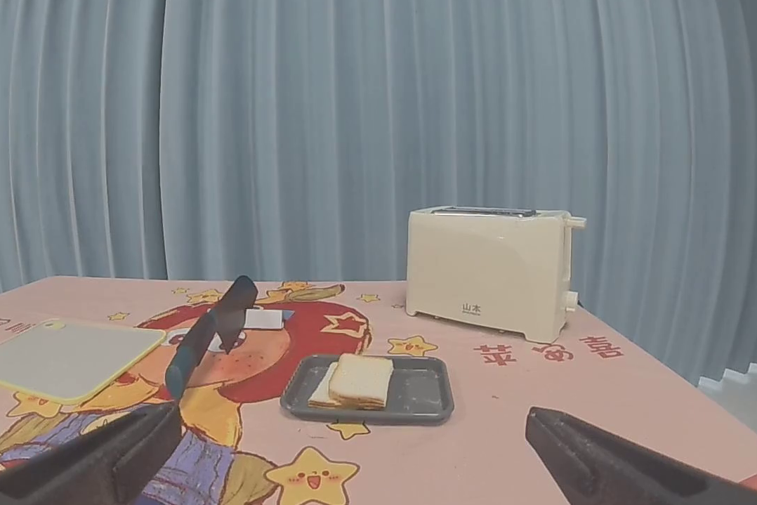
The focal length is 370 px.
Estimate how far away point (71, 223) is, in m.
1.308
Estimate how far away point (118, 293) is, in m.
0.657
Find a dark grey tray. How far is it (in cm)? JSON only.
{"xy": [420, 384], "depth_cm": 35.8}
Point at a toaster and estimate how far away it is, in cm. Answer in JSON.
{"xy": [490, 267], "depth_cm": 45.9}
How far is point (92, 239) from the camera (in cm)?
131.8
